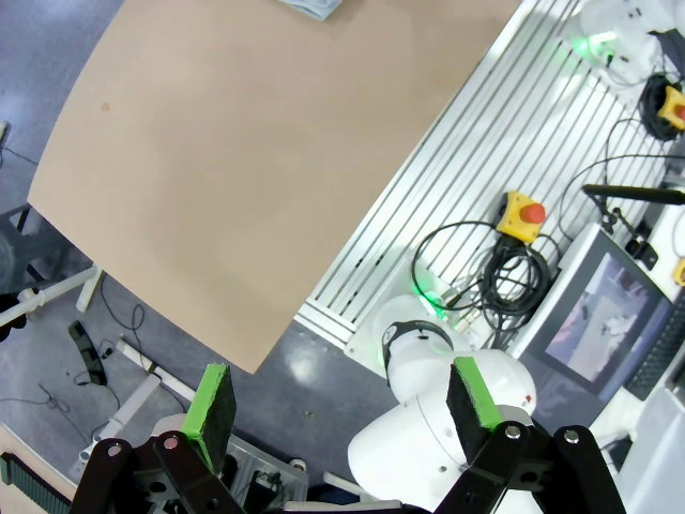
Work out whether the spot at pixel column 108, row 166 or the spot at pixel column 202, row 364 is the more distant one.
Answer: spot at pixel column 202, row 364
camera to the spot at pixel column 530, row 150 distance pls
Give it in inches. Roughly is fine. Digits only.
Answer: 28
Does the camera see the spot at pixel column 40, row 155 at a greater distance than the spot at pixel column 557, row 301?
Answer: yes
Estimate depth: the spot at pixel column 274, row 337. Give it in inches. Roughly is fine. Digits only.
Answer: 26
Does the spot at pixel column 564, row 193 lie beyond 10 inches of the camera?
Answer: yes
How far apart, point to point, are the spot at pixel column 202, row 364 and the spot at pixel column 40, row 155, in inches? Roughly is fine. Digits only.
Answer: 52
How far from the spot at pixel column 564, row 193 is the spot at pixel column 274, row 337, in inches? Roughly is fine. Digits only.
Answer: 26
